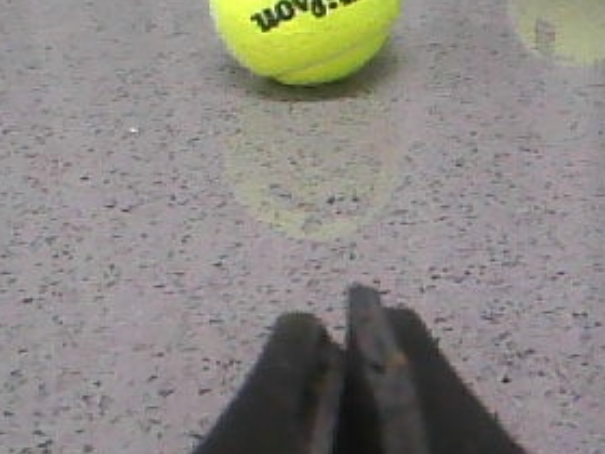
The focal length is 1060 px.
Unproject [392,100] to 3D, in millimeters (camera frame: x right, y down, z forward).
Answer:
(32, -45, 372)

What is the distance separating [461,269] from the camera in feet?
0.905

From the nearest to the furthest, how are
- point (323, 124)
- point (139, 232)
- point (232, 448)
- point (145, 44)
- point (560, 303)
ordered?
point (232, 448) → point (560, 303) → point (139, 232) → point (323, 124) → point (145, 44)

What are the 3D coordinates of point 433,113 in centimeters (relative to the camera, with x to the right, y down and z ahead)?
(4.5, -3.9, 35.9)

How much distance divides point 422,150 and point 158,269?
98 mm

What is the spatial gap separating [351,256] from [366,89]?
0.371 feet

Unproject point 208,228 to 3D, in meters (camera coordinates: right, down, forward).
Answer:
(-0.027, 0.000, 0.303)

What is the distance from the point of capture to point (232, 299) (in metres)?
0.270

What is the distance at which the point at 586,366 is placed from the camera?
0.782ft

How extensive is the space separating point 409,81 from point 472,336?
0.157 meters

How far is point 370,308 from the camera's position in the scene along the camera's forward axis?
0.122 m

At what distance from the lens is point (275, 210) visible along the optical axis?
0.309m

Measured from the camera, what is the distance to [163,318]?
266 millimetres

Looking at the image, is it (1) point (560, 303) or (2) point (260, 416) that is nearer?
(2) point (260, 416)

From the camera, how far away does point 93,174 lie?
337 mm

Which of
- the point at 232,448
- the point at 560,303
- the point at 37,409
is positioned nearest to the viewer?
the point at 232,448

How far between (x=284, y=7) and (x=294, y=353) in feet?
0.847

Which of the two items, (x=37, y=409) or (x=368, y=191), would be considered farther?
(x=368, y=191)

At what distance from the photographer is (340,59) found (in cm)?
36.7

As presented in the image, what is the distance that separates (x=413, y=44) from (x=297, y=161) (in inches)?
4.31

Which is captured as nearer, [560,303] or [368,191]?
[560,303]

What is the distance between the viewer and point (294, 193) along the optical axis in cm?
31.7
